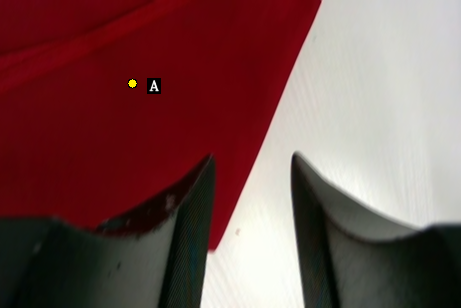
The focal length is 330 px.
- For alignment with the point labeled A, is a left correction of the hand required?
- yes
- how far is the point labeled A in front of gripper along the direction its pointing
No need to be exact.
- That'd be 5 centimeters.
